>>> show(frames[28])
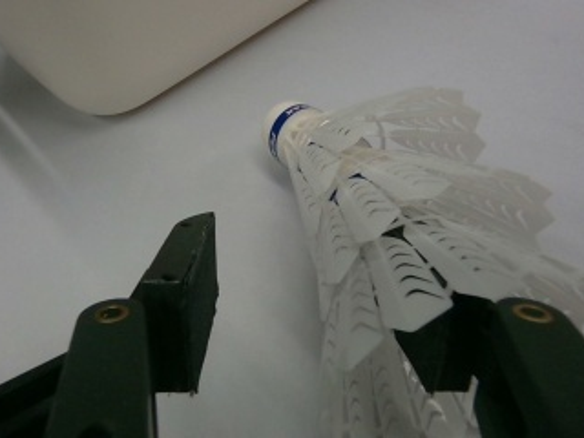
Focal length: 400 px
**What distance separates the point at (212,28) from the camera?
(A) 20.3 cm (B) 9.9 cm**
(A)

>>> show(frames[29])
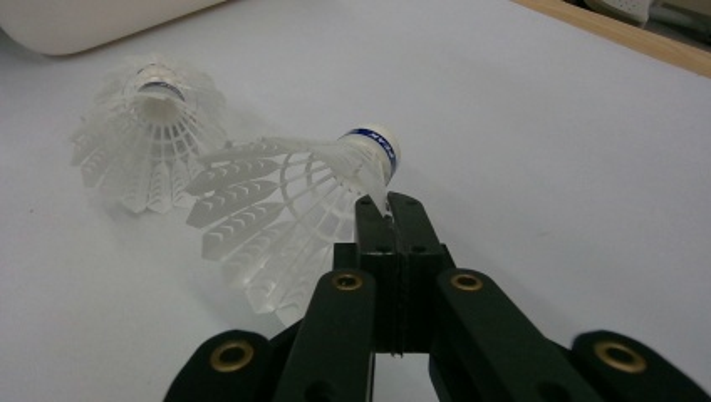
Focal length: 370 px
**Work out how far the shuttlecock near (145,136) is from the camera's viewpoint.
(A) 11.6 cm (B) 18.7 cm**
(B)

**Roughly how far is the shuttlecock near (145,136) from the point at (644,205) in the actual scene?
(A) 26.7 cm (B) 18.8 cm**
(A)

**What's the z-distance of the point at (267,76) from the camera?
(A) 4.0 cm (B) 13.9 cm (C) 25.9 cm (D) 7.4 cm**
(C)

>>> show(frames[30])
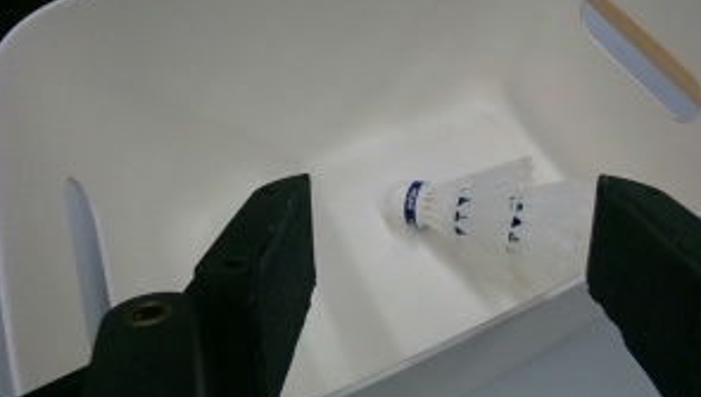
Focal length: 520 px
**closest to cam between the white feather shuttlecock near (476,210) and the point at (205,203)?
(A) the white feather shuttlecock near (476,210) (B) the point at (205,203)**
(A)

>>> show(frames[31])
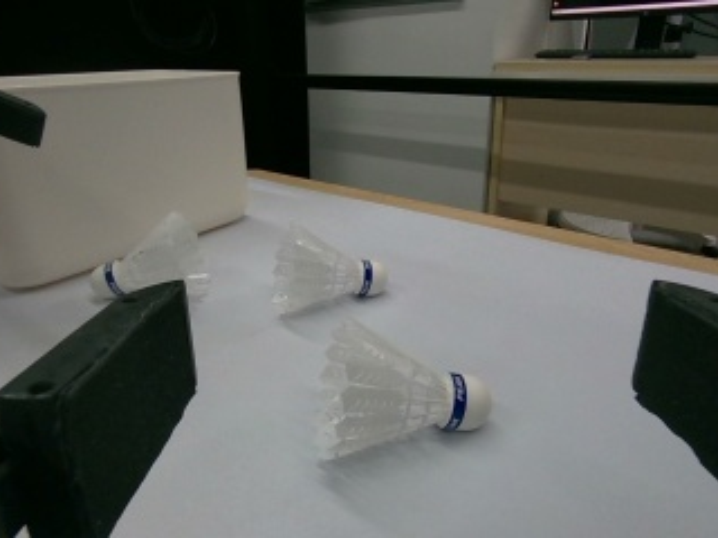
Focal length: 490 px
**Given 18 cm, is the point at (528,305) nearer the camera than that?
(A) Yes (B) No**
(B)

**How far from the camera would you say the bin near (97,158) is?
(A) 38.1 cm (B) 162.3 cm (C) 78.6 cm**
(A)

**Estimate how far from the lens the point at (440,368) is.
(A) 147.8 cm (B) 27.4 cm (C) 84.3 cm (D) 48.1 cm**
(B)

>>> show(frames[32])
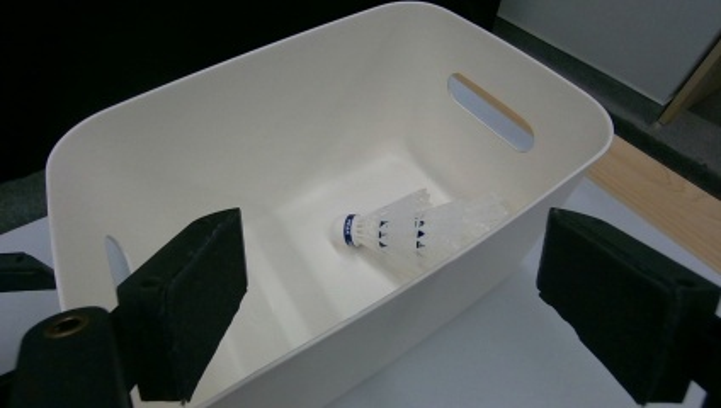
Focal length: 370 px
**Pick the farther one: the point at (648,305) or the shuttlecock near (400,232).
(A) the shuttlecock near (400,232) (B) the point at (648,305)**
(A)

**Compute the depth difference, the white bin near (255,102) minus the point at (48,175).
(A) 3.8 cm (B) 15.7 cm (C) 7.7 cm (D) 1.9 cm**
(C)

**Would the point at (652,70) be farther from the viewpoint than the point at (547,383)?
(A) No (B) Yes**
(B)

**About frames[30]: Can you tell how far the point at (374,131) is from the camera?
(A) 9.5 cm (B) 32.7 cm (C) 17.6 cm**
(B)

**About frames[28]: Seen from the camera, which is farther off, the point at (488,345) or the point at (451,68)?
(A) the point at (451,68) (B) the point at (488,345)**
(A)

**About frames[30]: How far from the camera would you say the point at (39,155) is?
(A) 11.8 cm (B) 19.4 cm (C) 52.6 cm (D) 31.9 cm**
(B)

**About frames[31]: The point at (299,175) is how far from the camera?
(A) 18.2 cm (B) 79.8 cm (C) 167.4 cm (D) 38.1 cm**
(C)

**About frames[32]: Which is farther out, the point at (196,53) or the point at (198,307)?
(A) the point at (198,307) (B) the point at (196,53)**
(B)

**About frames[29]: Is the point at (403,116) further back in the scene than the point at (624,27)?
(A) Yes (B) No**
(B)

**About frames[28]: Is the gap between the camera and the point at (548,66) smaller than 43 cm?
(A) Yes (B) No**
(A)

